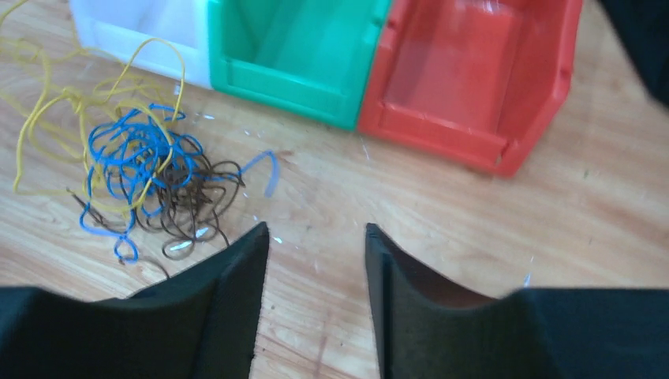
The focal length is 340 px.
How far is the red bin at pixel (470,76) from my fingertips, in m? 0.224 m
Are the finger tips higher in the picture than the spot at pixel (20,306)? yes
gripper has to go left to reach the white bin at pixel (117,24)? yes
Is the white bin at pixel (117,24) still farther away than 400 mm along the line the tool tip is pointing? no
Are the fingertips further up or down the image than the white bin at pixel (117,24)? down
